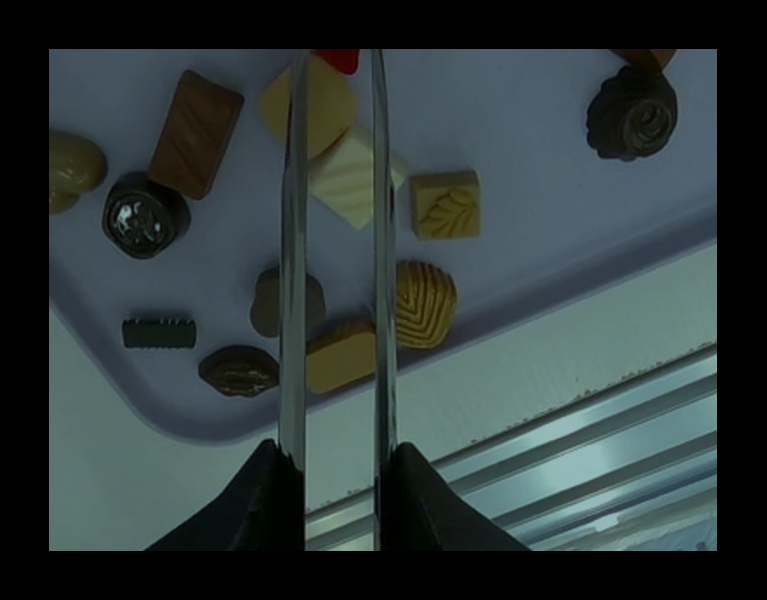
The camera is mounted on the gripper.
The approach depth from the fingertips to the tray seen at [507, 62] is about 13.3 centimeters.
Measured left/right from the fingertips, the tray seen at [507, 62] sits 5.4 centimeters right.
